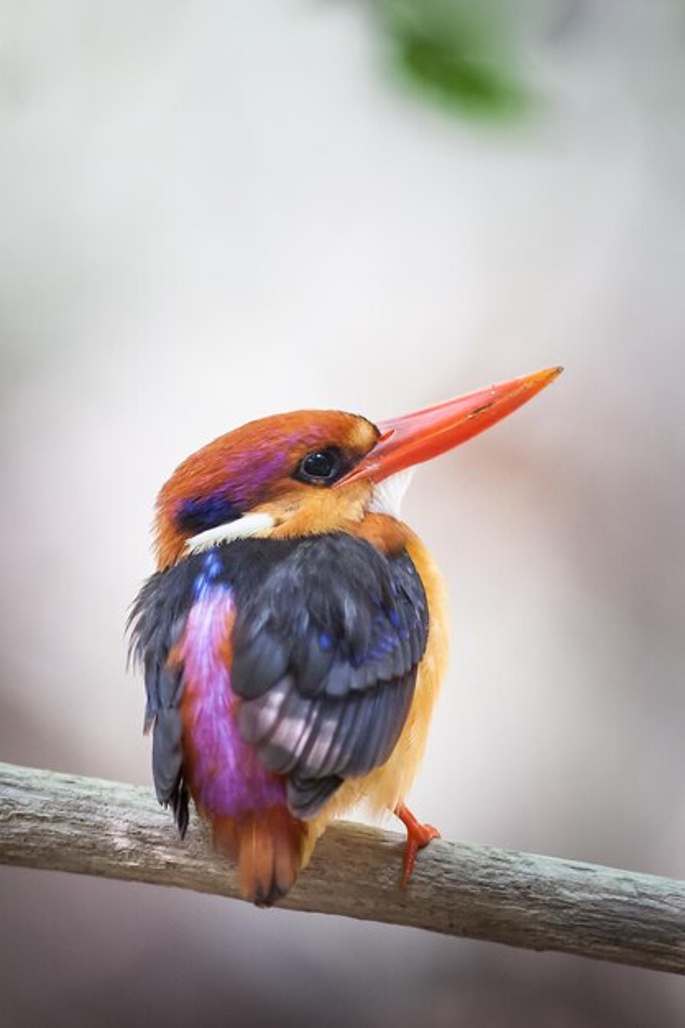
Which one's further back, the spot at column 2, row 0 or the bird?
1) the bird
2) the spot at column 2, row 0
2

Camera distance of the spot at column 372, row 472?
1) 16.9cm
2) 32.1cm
2

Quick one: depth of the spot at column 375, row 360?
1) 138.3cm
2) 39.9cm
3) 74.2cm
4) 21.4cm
2

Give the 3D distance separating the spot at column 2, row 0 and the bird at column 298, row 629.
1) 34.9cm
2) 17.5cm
2

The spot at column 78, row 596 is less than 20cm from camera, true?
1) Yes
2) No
2

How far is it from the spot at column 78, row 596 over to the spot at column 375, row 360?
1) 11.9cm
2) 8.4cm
2

